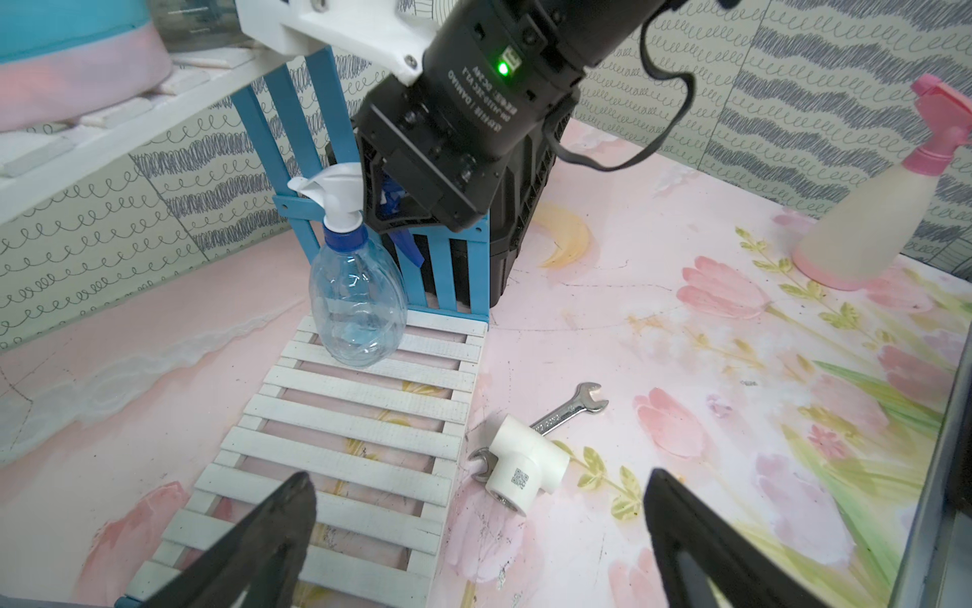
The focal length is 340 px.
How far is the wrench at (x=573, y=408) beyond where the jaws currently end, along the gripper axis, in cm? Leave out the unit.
19.2

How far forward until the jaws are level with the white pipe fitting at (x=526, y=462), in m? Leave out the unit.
0.125

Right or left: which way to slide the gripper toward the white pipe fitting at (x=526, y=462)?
right

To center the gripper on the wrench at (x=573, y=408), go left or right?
right

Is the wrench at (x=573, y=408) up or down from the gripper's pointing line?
down

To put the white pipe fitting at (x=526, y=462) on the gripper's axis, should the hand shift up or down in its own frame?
down

